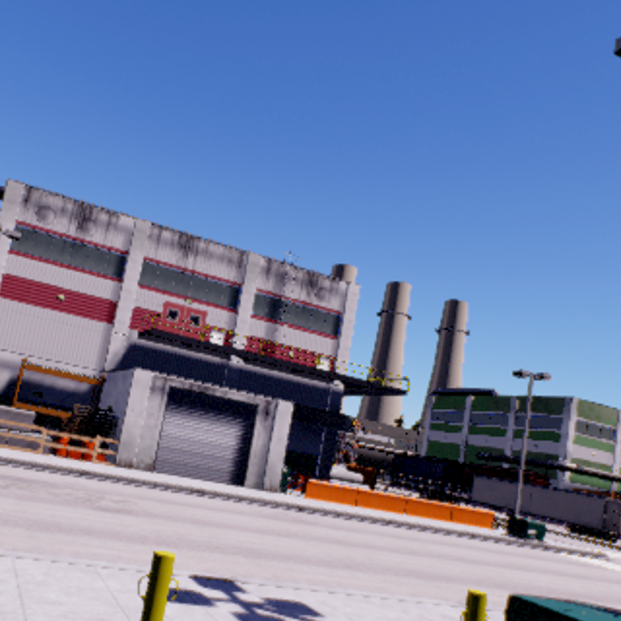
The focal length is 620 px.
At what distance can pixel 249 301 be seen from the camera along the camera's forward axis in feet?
137

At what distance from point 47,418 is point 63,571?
95.2ft

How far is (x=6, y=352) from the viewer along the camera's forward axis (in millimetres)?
33790

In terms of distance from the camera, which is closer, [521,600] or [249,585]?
[521,600]

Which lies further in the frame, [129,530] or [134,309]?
[134,309]

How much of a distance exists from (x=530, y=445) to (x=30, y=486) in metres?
75.8

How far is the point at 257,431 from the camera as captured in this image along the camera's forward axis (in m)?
32.6

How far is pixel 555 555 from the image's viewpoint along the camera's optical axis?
107ft

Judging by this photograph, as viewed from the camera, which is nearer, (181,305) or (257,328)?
(181,305)

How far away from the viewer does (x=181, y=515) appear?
18.7 metres

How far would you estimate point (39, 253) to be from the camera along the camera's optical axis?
117 feet

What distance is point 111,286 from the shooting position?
37.4 meters

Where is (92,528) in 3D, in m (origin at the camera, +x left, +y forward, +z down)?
(5.05, 13.38, 5.04)

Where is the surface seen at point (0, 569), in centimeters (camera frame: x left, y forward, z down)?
(426, 775, 357)

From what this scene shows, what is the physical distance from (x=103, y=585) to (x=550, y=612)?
5737 mm

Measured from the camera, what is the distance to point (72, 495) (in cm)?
1782

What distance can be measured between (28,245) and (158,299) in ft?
28.3

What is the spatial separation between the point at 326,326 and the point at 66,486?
2729 centimetres

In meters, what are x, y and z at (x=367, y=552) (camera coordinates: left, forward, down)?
(-1.63, 19.46, 7.54)

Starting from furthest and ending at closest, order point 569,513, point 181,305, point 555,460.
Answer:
point 555,460, point 569,513, point 181,305

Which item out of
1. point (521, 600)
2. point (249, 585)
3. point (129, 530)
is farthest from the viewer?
point (129, 530)

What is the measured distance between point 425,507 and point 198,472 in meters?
14.1

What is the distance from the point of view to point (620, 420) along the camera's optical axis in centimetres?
8414
